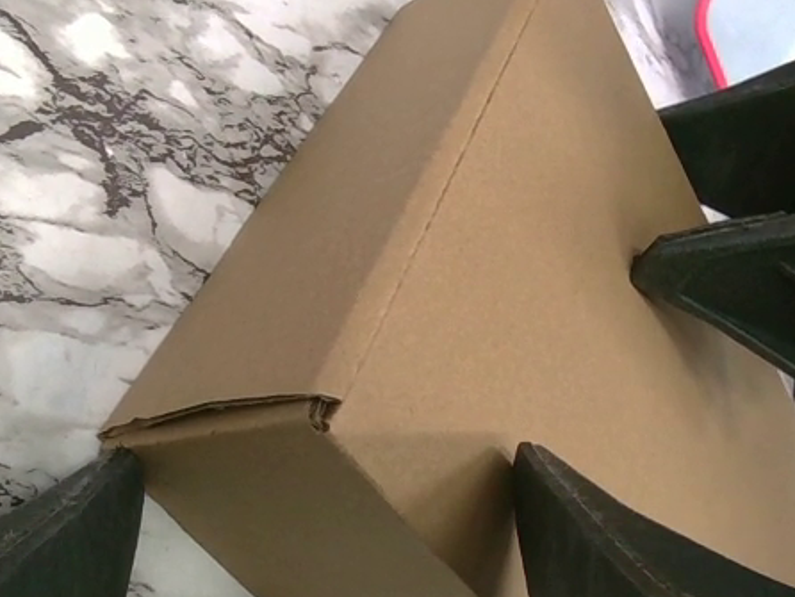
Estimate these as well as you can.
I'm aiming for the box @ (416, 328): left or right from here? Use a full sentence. To line up with the box @ (416, 328), the gripper must shift right.
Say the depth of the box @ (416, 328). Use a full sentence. The image puts the box @ (416, 328) at a depth of 13.2 cm.
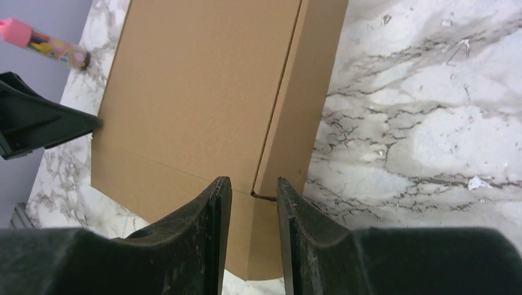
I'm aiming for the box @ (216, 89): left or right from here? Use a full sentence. To line up with the box @ (216, 89), the gripper must shift left.
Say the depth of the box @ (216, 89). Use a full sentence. The image puts the box @ (216, 89) at a depth of 20.4 cm.
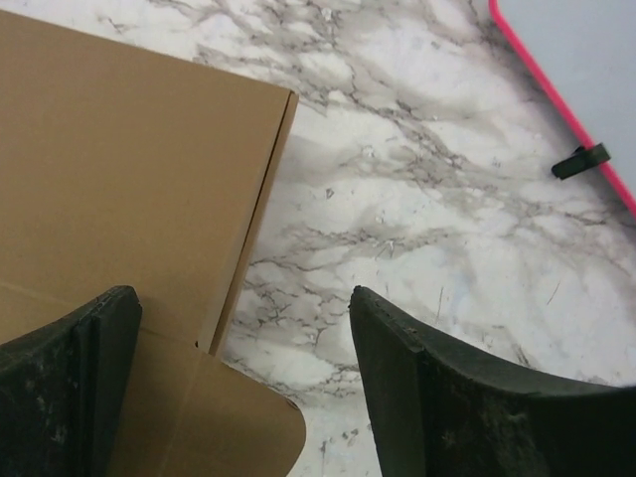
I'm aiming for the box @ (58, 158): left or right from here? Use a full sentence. To line up with the box @ (58, 158), the gripper must shift left.
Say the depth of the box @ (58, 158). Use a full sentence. The image puts the box @ (58, 158) at a depth of 19.4 cm.
